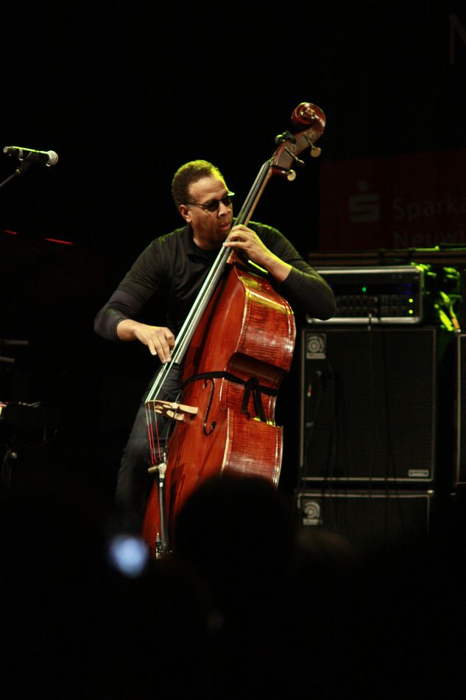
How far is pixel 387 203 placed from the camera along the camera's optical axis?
472 inches

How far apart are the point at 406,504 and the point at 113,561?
6710 mm

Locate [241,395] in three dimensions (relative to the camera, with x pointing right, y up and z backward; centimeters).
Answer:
(3, -16, -622)

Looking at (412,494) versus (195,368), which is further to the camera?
(412,494)

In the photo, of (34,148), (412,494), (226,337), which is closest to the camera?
(226,337)

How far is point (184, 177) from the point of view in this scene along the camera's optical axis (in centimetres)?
735

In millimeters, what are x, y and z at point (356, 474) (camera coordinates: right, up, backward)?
(610, -612, -8883)

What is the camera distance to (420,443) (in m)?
8.77

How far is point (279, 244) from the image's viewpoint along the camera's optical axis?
7273 mm

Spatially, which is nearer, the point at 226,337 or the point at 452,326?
the point at 226,337

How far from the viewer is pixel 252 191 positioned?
6.86 m

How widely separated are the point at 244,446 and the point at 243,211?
3.95 ft

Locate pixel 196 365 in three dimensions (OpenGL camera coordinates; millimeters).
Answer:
(-133, -54, -6496)

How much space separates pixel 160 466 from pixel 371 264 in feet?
10.6

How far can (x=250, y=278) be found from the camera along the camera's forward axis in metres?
6.62

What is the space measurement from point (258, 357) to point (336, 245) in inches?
237

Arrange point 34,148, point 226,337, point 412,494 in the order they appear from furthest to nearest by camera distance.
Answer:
1. point 34,148
2. point 412,494
3. point 226,337

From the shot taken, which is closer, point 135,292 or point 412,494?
point 135,292

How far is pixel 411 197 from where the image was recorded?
38.9 feet

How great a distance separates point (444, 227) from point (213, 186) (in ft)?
15.3

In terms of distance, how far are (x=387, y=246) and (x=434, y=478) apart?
362cm

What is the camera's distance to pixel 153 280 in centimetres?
741

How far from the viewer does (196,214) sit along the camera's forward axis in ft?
23.8
